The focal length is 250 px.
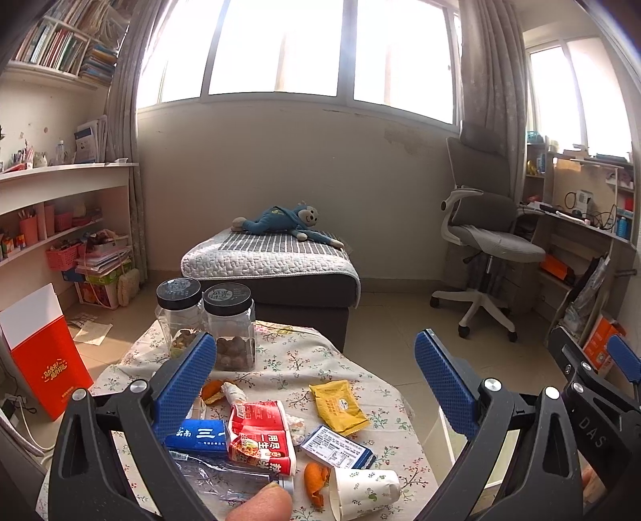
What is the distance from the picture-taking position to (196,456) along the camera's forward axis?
0.230 metres

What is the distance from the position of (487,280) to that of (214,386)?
4.448 feet

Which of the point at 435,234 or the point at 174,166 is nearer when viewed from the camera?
the point at 174,166

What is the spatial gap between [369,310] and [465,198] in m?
0.783

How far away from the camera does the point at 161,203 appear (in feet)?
3.854

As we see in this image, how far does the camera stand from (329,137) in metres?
1.158

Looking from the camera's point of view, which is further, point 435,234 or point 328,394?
point 435,234

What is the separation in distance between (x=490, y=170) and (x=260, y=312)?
1.440 metres

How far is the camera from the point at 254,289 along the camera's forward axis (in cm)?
71.7

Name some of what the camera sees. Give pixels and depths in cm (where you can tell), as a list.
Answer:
- blue box (200, 434): 25.8 cm
- blue plush monkey (280, 221): 99.2 cm
- floral-cloth table (289, 360): 49.0 cm
- grey ottoman (277, 273): 70.5 cm
- small blue-and-white box (336, 446): 28.9 cm
- clear plastic bottle (228, 479)

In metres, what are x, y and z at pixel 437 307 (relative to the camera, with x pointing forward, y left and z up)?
(1.298, -0.705, -0.242)

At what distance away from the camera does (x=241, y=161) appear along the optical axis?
3.796 feet

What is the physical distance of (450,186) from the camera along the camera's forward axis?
128.3cm

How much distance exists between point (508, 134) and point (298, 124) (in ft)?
4.337

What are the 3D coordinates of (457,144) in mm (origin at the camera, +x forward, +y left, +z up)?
(1113, -806, 684)

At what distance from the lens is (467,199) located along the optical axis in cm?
107.9

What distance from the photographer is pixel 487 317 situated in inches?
46.56

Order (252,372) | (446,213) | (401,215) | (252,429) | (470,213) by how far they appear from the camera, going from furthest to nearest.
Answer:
1. (401,215)
2. (446,213)
3. (470,213)
4. (252,372)
5. (252,429)
